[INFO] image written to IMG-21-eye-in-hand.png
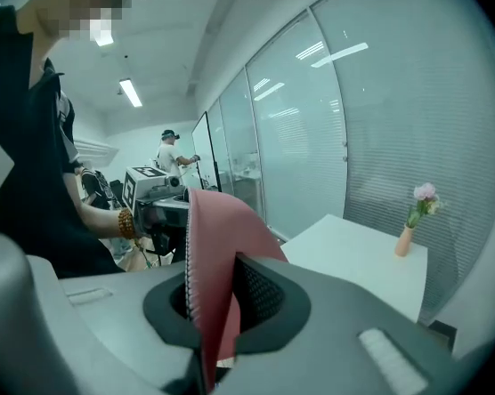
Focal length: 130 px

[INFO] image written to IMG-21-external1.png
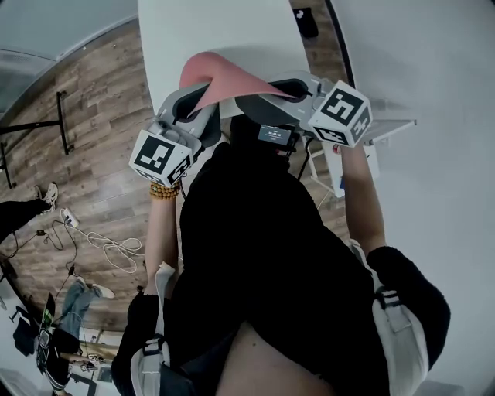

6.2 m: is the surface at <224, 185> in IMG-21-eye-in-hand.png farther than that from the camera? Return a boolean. false
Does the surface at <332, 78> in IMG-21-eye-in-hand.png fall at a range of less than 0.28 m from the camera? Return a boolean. false
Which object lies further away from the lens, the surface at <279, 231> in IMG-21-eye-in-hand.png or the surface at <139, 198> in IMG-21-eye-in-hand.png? the surface at <279, 231> in IMG-21-eye-in-hand.png
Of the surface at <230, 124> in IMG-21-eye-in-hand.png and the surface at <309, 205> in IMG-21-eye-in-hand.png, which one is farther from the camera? the surface at <230, 124> in IMG-21-eye-in-hand.png
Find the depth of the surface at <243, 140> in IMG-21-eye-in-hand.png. 1.9 m
